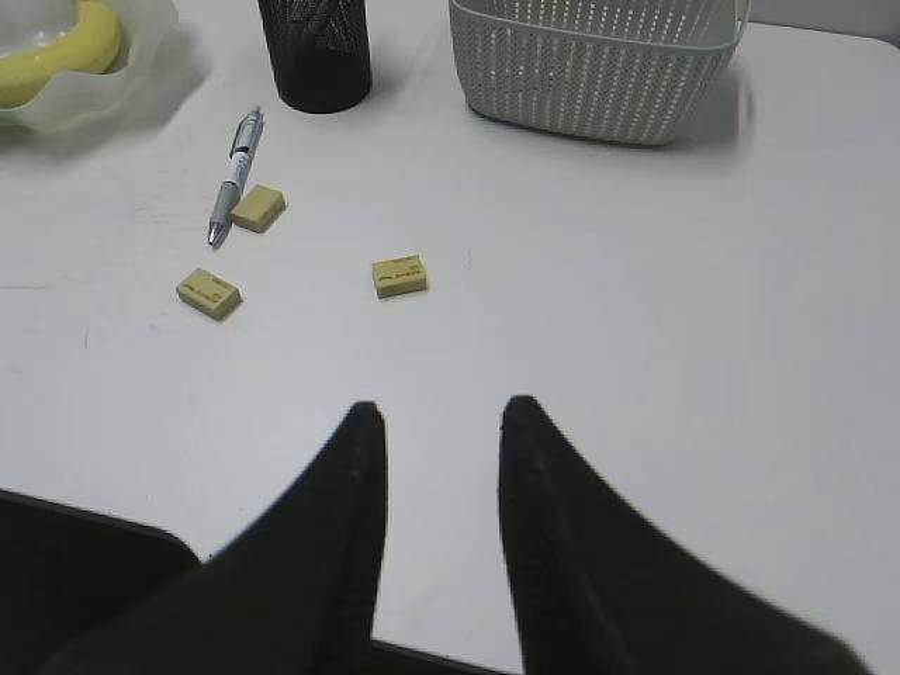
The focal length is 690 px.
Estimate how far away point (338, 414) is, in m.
0.377
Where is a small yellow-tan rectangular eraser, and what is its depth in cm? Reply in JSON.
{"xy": [204, 291], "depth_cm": 41.4}
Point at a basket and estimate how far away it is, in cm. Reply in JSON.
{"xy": [620, 71], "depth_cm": 46.0}
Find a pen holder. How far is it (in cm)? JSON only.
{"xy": [317, 38], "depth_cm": 49.6}
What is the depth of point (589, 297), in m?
0.428
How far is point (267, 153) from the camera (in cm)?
50.8
